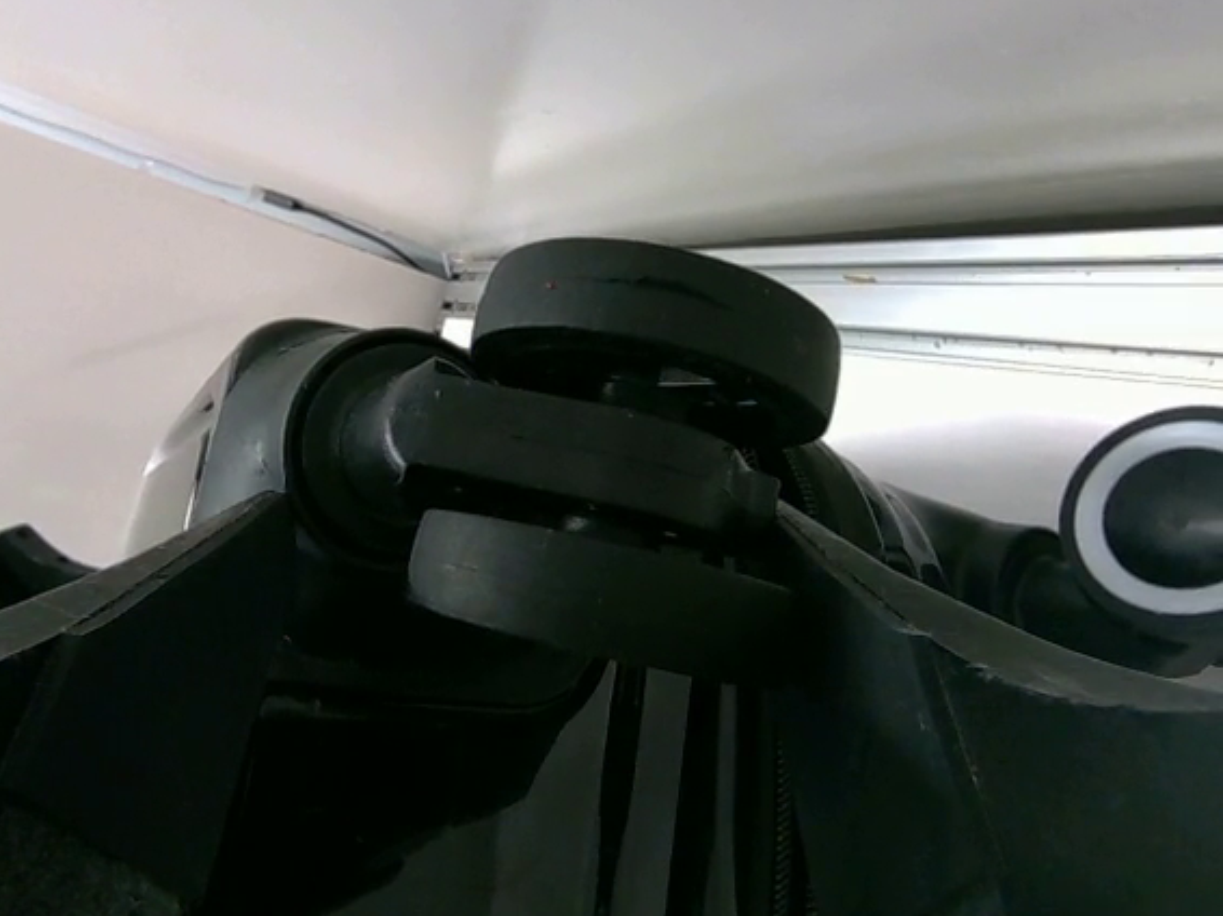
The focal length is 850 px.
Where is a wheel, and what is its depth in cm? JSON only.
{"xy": [582, 314], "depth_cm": 10.4}
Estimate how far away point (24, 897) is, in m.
0.077
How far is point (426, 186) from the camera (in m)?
0.640
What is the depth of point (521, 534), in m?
0.096
